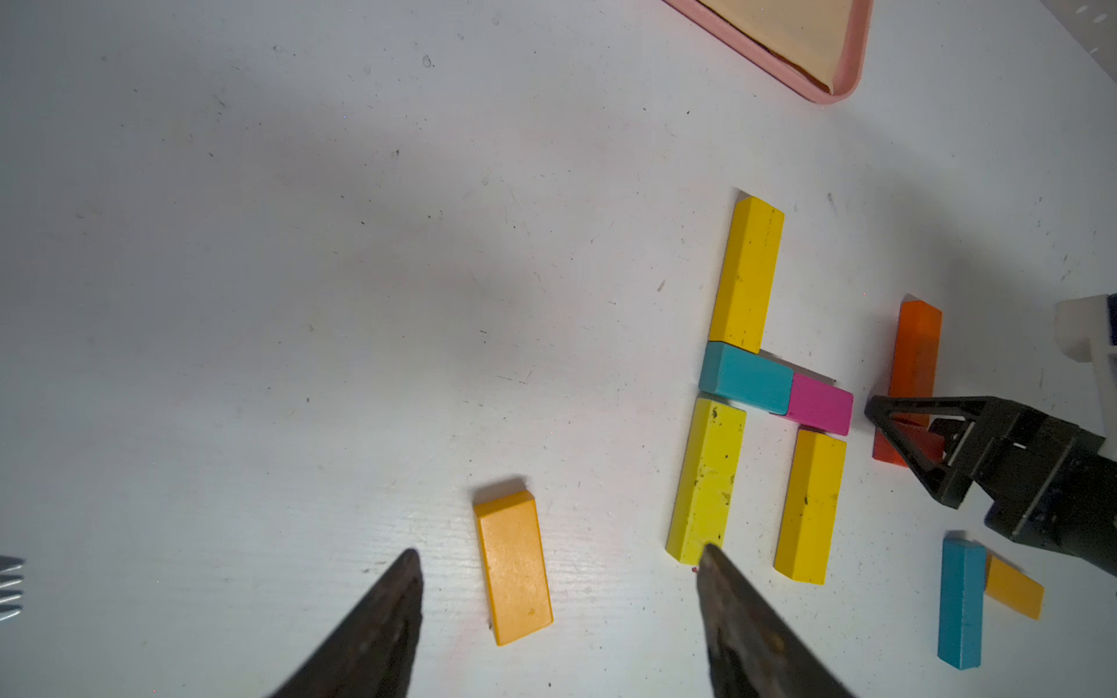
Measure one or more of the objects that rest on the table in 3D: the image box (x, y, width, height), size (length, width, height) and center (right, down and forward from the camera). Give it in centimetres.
- teal block: [699, 341, 95, 74], [6.0, 2.9, 1.5], [11.7, 1.8, 24.7] cm

